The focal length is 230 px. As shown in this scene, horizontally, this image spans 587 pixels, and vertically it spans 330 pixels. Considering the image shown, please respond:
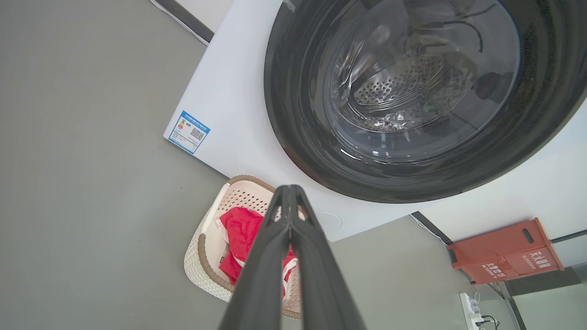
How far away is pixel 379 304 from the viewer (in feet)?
2.541

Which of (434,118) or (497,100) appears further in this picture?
(434,118)

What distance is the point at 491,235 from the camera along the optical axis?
120.4 cm

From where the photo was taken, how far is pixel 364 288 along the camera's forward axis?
76.2cm

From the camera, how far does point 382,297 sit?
0.796m

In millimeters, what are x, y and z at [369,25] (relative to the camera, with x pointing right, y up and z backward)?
(116, 198, -333)

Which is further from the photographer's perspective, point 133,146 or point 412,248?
point 412,248

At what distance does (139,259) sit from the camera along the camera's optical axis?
1.380 ft

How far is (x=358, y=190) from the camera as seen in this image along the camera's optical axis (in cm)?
51.3

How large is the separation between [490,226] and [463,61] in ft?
4.190

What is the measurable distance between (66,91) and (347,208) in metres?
0.728

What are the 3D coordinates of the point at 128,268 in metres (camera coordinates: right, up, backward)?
(-0.302, -0.207, -0.402)

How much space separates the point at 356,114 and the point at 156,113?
1.664 feet

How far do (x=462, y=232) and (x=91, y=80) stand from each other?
1.776 m

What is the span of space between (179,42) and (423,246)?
1.458 meters

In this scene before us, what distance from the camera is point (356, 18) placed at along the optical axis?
0.314 m

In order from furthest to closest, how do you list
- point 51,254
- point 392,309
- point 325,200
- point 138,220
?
1. point 392,309
2. point 325,200
3. point 138,220
4. point 51,254

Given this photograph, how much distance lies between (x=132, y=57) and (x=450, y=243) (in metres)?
1.819

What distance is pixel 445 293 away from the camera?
109.7 centimetres

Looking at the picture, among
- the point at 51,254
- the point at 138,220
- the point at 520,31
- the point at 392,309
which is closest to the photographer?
the point at 520,31

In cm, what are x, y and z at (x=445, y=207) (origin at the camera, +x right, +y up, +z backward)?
(81.7, -27.0, -117.0)

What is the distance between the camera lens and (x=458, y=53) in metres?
0.348
